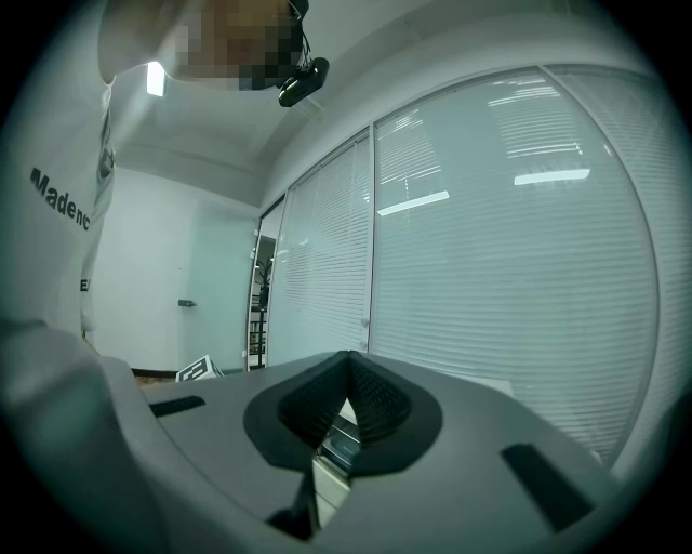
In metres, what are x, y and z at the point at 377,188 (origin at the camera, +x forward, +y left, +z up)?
(0.709, -0.145, 0.405)

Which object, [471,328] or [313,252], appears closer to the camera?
[471,328]

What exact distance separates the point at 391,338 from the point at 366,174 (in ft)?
2.627

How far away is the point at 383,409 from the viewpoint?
6.8 cm

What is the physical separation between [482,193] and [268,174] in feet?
9.162

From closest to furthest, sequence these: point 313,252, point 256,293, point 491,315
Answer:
point 491,315
point 313,252
point 256,293

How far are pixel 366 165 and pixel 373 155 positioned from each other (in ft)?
0.229

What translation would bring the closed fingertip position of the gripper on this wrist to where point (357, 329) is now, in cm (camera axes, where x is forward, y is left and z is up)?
(57.8, -5.1, -18.3)

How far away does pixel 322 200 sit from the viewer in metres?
1.034

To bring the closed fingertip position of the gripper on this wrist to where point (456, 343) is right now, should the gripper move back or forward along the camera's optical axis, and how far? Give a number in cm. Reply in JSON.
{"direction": "forward", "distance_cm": 30.9}

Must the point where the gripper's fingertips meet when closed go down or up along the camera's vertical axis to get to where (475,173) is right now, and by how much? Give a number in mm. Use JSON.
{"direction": "up", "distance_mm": 394}

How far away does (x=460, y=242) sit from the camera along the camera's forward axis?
1.470ft

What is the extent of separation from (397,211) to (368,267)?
0.860ft

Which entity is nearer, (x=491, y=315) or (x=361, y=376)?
(x=361, y=376)

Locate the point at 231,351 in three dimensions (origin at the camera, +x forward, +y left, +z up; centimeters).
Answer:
(169.1, 144.2, -95.4)

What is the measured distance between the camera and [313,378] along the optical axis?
7.2 centimetres

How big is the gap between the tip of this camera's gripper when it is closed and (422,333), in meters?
0.488

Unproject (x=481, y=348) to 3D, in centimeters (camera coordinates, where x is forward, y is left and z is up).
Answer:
(36.3, -38.2, -21.0)

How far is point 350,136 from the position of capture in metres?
0.907

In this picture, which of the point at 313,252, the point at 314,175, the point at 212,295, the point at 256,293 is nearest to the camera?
the point at 313,252

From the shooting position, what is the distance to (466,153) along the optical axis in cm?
43.0

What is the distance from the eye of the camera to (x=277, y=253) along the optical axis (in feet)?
4.563

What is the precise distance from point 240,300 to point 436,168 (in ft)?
7.493

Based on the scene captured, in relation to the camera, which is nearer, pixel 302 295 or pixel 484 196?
pixel 484 196

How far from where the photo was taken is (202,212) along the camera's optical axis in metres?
1.574

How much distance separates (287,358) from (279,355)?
4.61 inches

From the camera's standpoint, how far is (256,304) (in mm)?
2028
